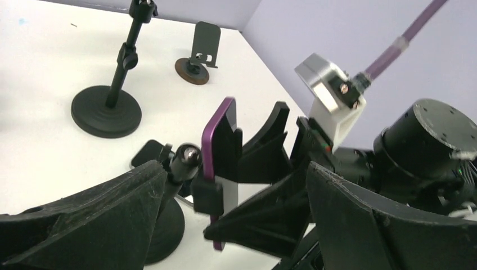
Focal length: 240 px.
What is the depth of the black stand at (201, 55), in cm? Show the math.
Actual span ≈ 15.0 cm
Edge pixels: (187, 81), (217, 26)
Apparent span = √((217 − 187)² + (81 − 26)²) = 63 px
Distance from the camera = focal length × actual span ÷ apparent span = 240 × 15.0 ÷ 63 = 57.1 cm
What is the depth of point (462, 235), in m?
0.04
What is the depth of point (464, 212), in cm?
22.5
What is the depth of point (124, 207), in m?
0.10
